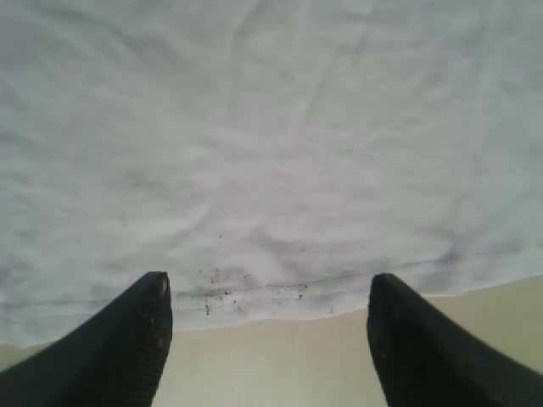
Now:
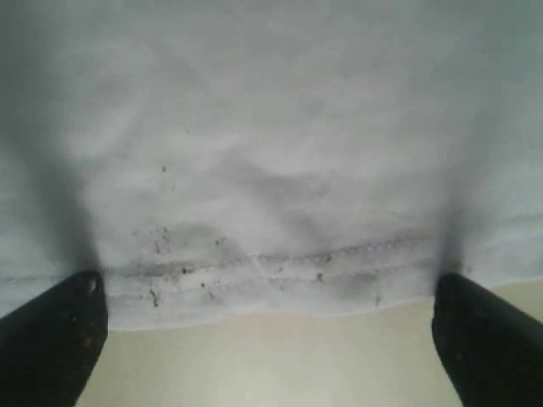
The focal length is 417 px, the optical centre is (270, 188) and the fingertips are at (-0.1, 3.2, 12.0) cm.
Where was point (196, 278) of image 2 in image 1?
[232, 297]
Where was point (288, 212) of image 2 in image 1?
[284, 260]
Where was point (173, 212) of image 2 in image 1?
[222, 260]
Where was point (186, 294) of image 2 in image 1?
[225, 307]
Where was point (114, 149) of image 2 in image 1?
[194, 226]
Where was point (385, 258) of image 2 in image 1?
[335, 286]
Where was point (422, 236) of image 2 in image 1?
[356, 274]
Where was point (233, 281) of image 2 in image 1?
[252, 299]
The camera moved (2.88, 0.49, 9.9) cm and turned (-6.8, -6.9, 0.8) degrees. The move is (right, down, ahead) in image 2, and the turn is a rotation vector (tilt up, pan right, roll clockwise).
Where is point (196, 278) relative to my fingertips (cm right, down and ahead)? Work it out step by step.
Same point in image 1: (232, 297)
Lens distortion: small
Corrected for the turn = (232, 297) rotated by (6.8, 6.9, -0.8) degrees = (284, 245)
Disparity in x = 284 - 196 = 88 px
Pixels from centre = 284 - 270 = 14 px
Depth = (focal length * move right - pixels from centre * move ahead) / disparity = (417 * 2.88 - 14 * 9.9) / 88 = (1200.96 - 138.6) / 88 = 1062.36 / 88 = 12.1 cm
Right of the camera = (x - centre x) * depth / focal length = (196 - 270) * 12.1 / 417 = -2.1 cm
Down from the camera = (y - centre y) * depth / focal length = (278 - 188) * 12.1 / 417 = 2.6 cm
From the fingertips = (right, down, depth) - fingertips = (-2.1, 2.6, 12.1) - (-0.1, 3.2, 12.0) = (-2.0, -0.6, 0.1) cm
Between the fingers? maybe
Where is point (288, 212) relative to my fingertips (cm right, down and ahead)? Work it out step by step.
Same point in image 1: (284, 260)
Lens distortion: small
Corrected for the turn = (284, 260) rotated by (6.8, 6.9, -0.8) degrees = (335, 210)
Disparity in x = 335 - 288 = 47 px
Pixels from centre = 335 - 270 = 65 px
Depth = (focal length * move right - pixels from centre * move ahead) / disparity = (417 * 2.88 - 65 * 9.9) / 47 = (1200.96 - 643.5) / 47 = 557.46 / 47 = 11.9 cm
Right of the camera = (x - centre x) * depth / focal length = (288 - 270) * 11.9 / 417 = 0.5 cm
Down from the camera = (y - centre y) * depth / focal length = (212 - 188) * 11.9 / 417 = 0.7 cm
From the fingertips = (right, down, depth) - fingertips = (0.5, 0.7, 11.9) - (-0.1, 3.2, 12.0) = (0.6, -2.5, -0.1) cm
Between the fingers? no
